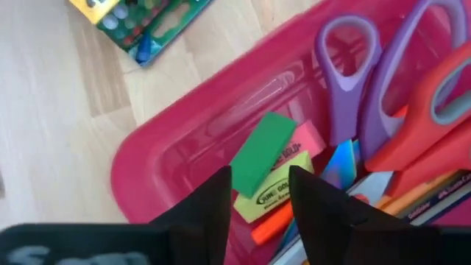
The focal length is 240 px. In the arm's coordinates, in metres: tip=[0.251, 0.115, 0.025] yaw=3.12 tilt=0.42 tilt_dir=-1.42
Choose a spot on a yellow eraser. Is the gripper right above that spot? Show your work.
Yellow eraser: pixel (272, 194)
Going straight down, the gripper lands at: (259, 170)
Offset right in the image ≈ 0.007 m
Offset up in the image ≈ -0.014 m
Image right, in the arm's axes = (cos(yaw), sin(yaw)) = (cos(3.12), sin(3.12)) = (-1.000, 0.022)
Image up, in the arm's axes = (-sin(yaw), cos(yaw)) = (-0.022, -1.000)
Move = offset right * image right + offset up * image up = 0.007 * (-1.000, 0.022) + (-0.014) * (-0.022, -1.000) = (-0.007, 0.014) m
Target = tip + move = (0.251, 0.115) + (-0.007, 0.014) = (0.244, 0.129) m
Distance to move = sqrt((-0.007)^2 + 0.014^2) = 0.016 m
Lined up (within 0.02 m)? 0.016 < 0.02, so yes
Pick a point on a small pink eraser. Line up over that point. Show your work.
Small pink eraser: pixel (306, 140)
Going straight down, the gripper lands at: (259, 170)
Offset right in the image ≈ 0.027 m
Offset up in the image ≈ 0.016 m
Image right, in the arm's axes = (cos(yaw), sin(yaw)) = (cos(3.12), sin(3.12)) = (-1.000, 0.022)
Image up, in the arm's axes = (-sin(yaw), cos(yaw)) = (-0.022, -1.000)
Move = offset right * image right + offset up * image up = 0.027 * (-1.000, 0.022) + 0.016 * (-0.022, -1.000) = (-0.027, -0.015) m
Target = tip + move = (0.251, 0.115) + (-0.027, -0.015) = (0.224, 0.100) m
Distance to move = sqrt((-0.027)^2 + (-0.015)^2) = 0.031 m
Already lined up (within 0.02 m)? 0.031 >= 0.02, so no
